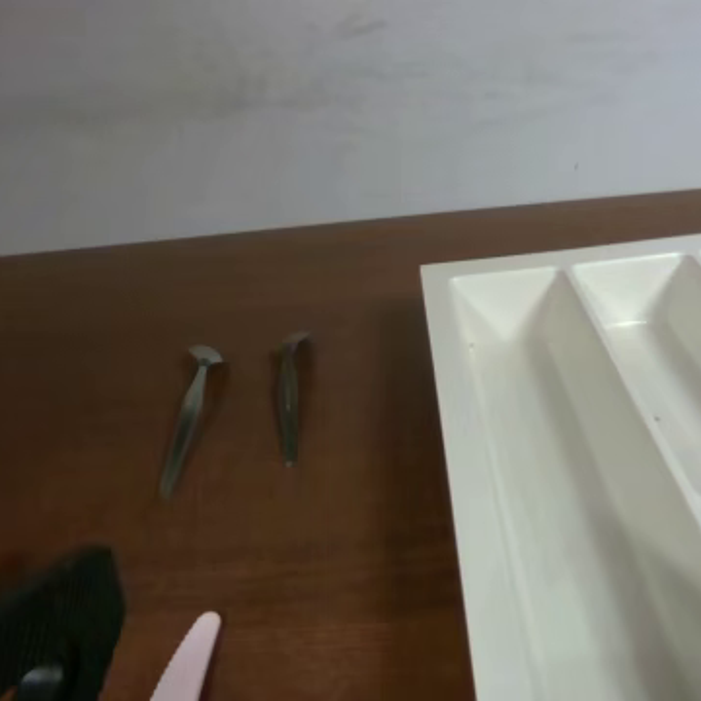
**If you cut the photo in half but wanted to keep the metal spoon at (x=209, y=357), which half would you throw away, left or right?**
Right

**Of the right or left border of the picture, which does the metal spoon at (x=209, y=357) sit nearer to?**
Left

